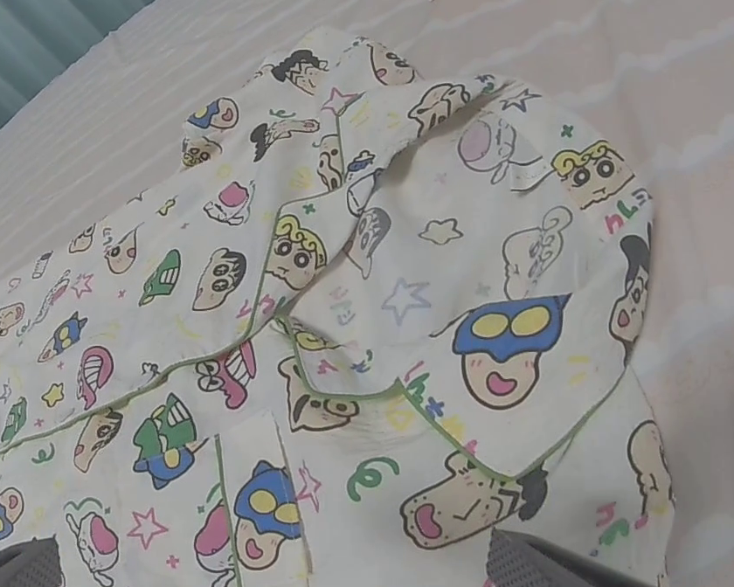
depth order pixel <43, 422> vs pixel <49, 350> - farther: pixel <49, 350>
pixel <278, 214> z distance from camera: 293 mm
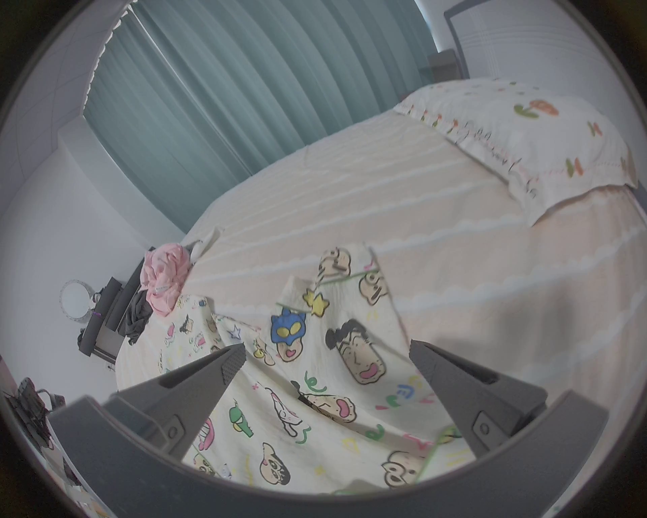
depth order pixel <337, 209> vs pixel <312, 372> - farther: pixel <337, 209>
pixel <278, 185> z distance from camera: 594 mm
